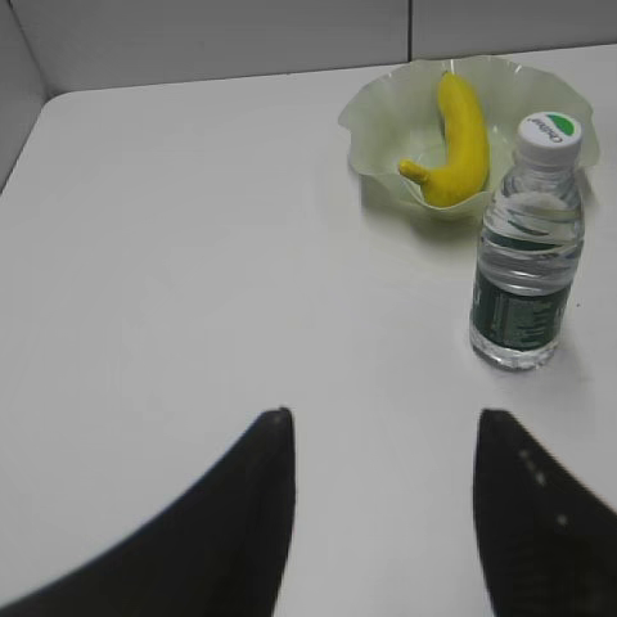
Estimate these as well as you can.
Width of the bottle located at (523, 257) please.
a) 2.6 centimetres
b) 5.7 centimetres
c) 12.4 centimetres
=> b)
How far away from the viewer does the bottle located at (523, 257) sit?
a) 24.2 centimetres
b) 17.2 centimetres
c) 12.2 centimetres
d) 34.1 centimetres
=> d)
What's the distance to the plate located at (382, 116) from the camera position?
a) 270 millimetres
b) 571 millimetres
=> b)
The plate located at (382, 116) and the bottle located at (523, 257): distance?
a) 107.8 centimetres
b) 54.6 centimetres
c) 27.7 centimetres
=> c)
